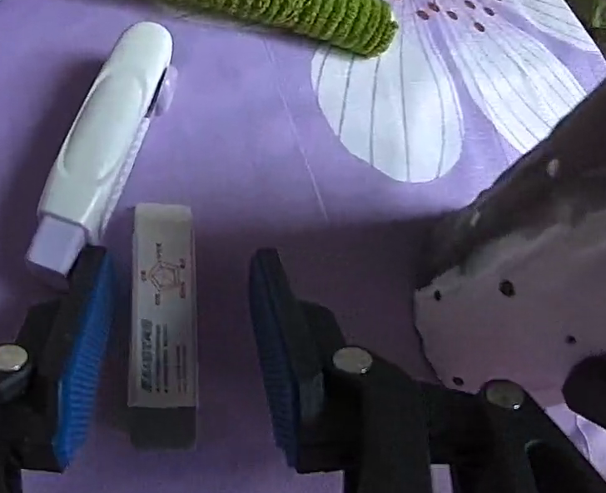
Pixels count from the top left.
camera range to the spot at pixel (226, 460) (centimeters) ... 12
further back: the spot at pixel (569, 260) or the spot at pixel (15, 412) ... spot at pixel (569, 260)
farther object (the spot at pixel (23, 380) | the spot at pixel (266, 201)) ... spot at pixel (266, 201)
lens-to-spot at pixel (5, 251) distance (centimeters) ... 12
